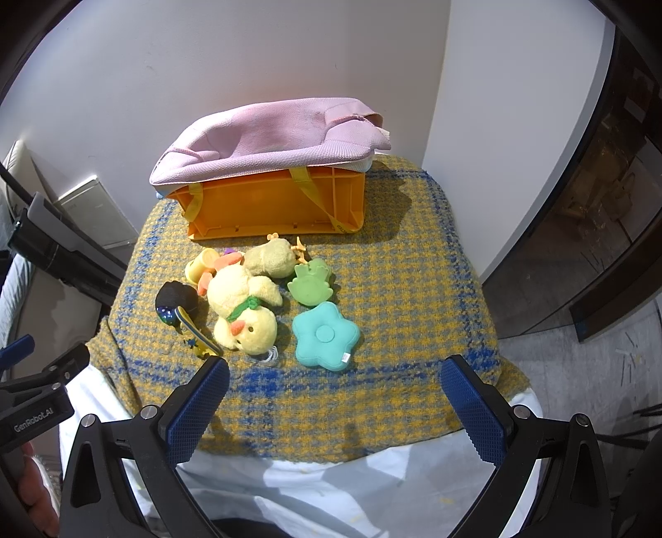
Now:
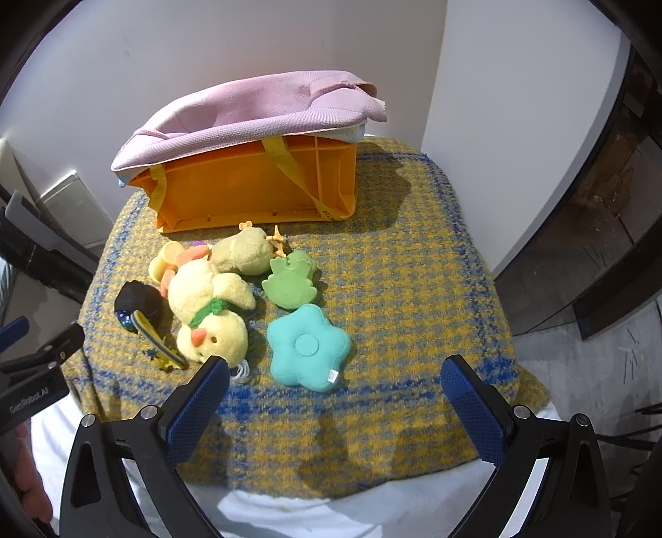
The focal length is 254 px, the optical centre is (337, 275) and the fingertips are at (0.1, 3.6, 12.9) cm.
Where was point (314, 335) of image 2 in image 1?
[331, 326]
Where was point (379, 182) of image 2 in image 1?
[384, 199]
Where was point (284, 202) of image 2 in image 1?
[303, 217]
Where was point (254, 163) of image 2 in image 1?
[280, 185]
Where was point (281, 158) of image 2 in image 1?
[304, 183]
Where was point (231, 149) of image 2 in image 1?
[262, 175]
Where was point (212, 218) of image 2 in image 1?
[239, 228]
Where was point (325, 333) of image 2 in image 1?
[339, 325]
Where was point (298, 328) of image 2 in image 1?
[318, 321]
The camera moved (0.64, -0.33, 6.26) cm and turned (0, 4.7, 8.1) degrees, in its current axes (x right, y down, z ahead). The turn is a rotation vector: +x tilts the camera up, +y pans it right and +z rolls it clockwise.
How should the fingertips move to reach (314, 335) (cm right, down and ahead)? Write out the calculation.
Same point in image 1: (331, 326)
Lens distortion: small
With the camera's turn undone = (331, 326) rotated by (0, -4.7, -8.1) degrees = (317, 328)
Parallax in y = 328 - 335 = -7 px, too small to triangulate
Depth by eye ≈ 21.7 cm
Right of the camera = (x - centre x) · depth / focal length = (314 - 337) · 21.7 / 254 = -2.0 cm
Down from the camera = (y - centre y) · depth / focal length = (335 - 275) · 21.7 / 254 = 5.1 cm
Offset = (right, down, depth) - fingertips = (-2.0, 5.1, 21.7) - (0.1, 3.6, 12.9) = (-2.1, 1.5, 8.8) cm
Is that point where the fingertips would close? no
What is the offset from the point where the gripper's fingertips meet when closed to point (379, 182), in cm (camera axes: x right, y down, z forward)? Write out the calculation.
Same point in image 1: (384, 199)
Lens distortion: too large to triangulate
Depth by eye ≈ 32.4 cm
Right of the camera ≈ 5.7 cm
Down from the camera ≈ -12.5 cm
Offset = (right, down, depth) - fingertips = (5.7, -12.5, 32.4) - (0.1, 3.6, 12.9) = (5.6, -16.1, 19.5) cm
Is that point where the fingertips would close? no
